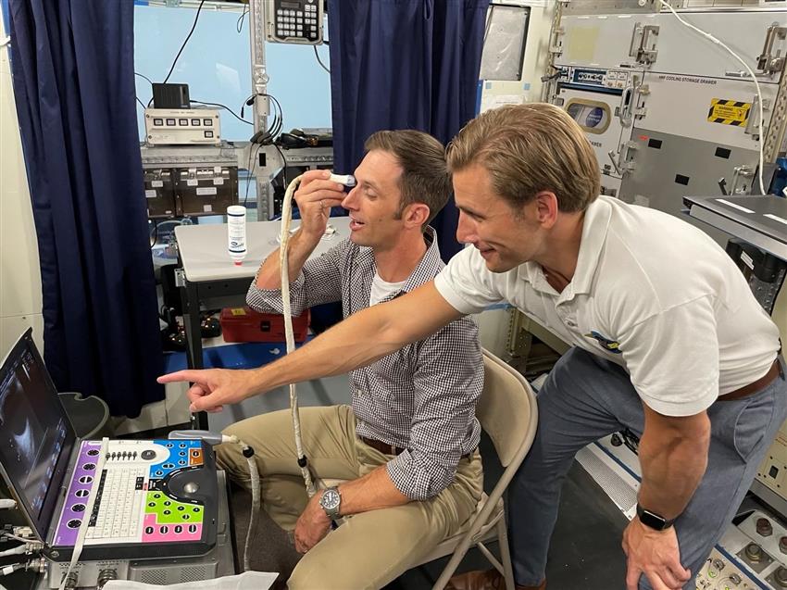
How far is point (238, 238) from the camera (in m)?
1.963
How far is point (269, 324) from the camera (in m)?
2.496
